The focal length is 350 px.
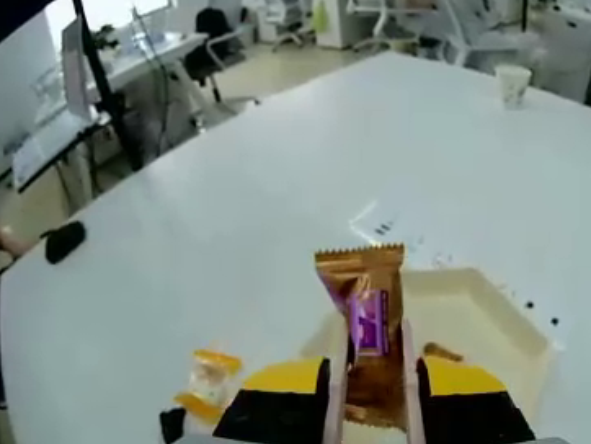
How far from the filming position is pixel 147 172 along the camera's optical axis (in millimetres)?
661

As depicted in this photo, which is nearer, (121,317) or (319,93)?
(121,317)

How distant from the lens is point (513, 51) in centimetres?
135.9

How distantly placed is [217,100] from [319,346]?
244.6 cm

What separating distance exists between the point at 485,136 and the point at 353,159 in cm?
23.9

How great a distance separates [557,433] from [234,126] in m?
0.748

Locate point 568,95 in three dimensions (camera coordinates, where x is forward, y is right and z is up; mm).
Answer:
(1682, 1811, 859)

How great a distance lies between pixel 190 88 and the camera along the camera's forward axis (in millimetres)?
2003

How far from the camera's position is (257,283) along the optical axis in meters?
0.400

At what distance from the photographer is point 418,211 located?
16.76 inches

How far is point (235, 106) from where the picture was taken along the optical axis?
262.2 cm

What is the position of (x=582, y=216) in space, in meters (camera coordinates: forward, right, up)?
(0.345, 0.376, 0.001)

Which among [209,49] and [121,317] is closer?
[121,317]

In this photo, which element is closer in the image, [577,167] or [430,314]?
[430,314]

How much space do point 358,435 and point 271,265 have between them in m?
0.223

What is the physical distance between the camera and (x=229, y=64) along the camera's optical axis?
2155 mm

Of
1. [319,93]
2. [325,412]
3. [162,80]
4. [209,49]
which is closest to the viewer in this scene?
[325,412]

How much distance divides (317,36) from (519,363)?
4.174 meters

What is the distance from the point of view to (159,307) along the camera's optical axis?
15.80 inches

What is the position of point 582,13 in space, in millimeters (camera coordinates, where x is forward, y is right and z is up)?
(1450, 1910, 1471)

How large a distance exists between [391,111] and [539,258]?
42.3 cm

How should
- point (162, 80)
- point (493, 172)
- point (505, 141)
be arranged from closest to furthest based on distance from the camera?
point (493, 172)
point (505, 141)
point (162, 80)

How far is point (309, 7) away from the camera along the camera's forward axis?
3.753 m
